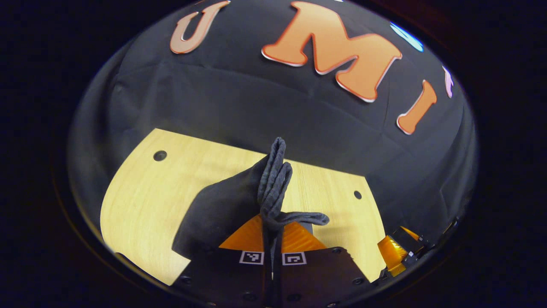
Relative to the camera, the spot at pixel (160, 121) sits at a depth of 41.7 cm.
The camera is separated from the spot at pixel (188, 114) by 40.1 cm.
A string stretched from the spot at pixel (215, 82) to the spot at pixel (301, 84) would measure 24.4 cm.
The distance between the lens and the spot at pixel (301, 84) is 27.3 cm.
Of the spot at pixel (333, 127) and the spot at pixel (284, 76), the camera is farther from the spot at pixel (333, 127).
